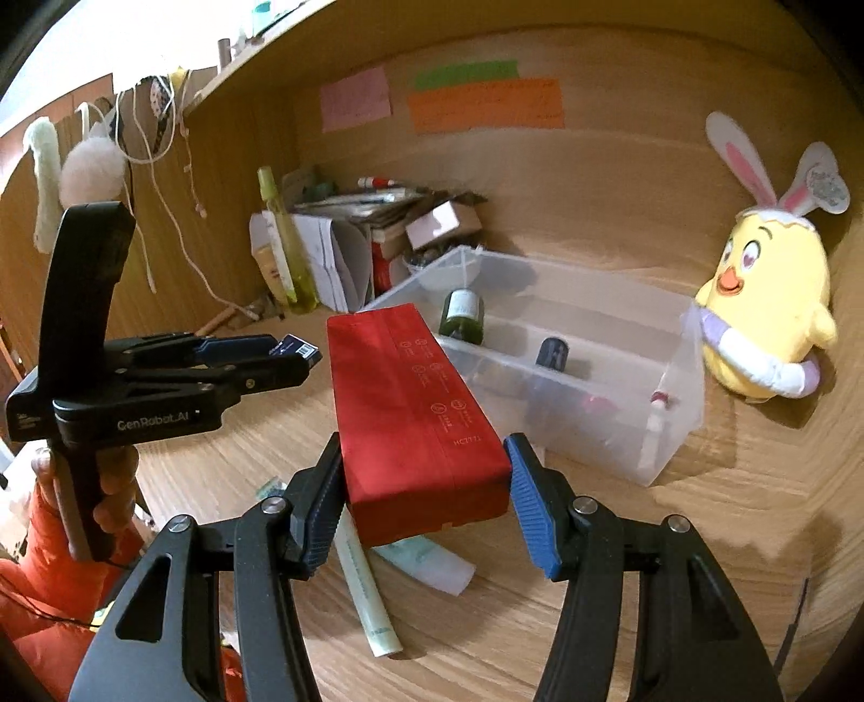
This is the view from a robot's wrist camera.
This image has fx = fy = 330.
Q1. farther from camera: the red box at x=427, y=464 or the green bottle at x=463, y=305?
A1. The green bottle

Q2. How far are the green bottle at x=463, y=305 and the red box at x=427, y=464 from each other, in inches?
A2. ~8.7 in

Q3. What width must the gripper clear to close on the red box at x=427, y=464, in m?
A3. ~0.053 m

